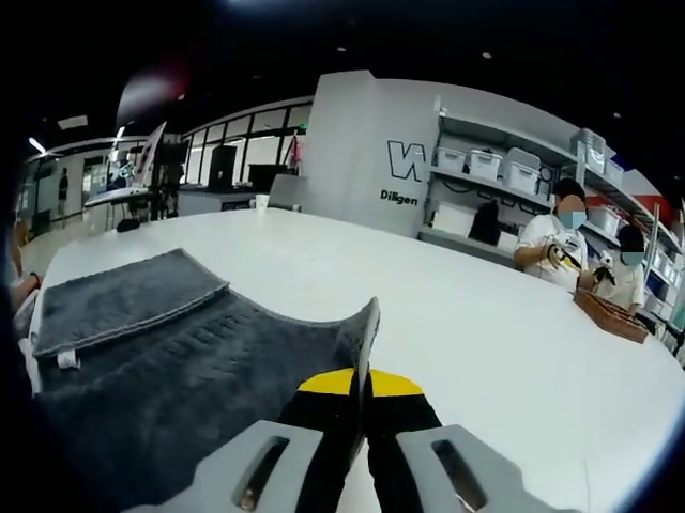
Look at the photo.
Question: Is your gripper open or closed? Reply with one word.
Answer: Closed

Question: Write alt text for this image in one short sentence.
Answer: A robot gripper with yellow-tipped jaws holds the edge of a dark grey cloth on a white table.

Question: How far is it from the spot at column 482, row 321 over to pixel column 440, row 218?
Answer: Approx. 7.1 ft

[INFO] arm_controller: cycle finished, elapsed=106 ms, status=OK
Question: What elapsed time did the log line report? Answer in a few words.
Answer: 106 ms

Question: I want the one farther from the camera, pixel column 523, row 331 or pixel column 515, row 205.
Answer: Pixel column 515, row 205

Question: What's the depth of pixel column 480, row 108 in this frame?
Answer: Approx. 7.0 ft

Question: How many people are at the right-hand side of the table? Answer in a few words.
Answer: Two people

